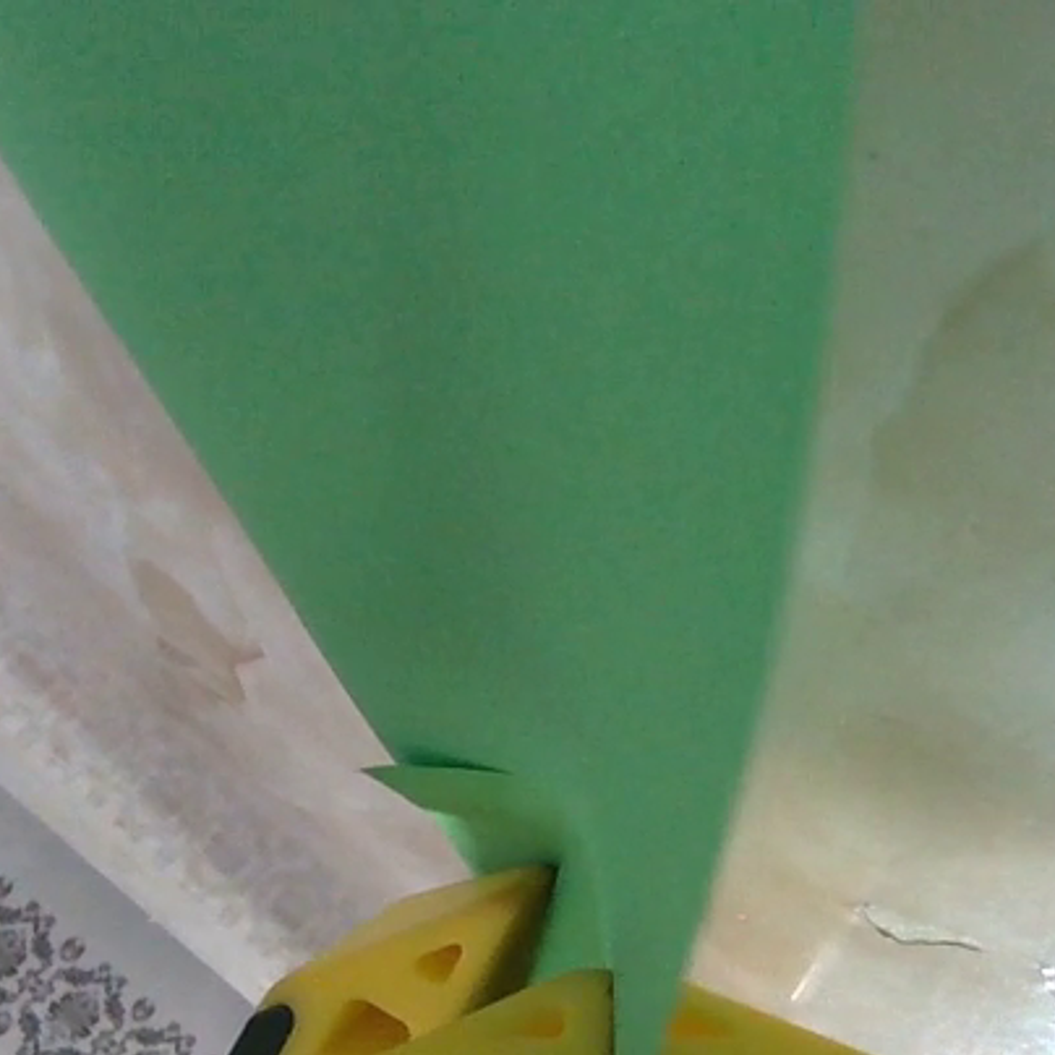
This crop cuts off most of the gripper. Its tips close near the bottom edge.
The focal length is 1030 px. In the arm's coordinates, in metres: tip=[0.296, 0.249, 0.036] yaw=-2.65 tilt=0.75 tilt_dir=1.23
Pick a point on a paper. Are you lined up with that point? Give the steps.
Paper: pixel (500, 393)
Going straight down, the gripper lands at: (755, 809)
Gap right in the picture ≈ -0.027 m
Gap up in the picture ≈ 0.044 m
Picture right, in the arm's axes = (cos(yaw), sin(yaw)) = (cos(-2.65), sin(-2.65)) = (-0.882, -0.472)
Picture up, in the arm's axes = (-sin(yaw), cos(yaw)) = (0.472, -0.882)
Move = gap right · picture right + gap up · picture up = -0.027 · (-0.882, -0.472) + 0.044 · (0.472, -0.882) = (0.045, -0.026) m
Goal = tip + move = (0.296, 0.249) + (0.045, -0.026) = (0.341, 0.223) m
Distance to move = √(0.045² + (-0.026)²) = 0.052 m
Lined up (within 0.02 m)? 0.052 ≥ 0.02, so no
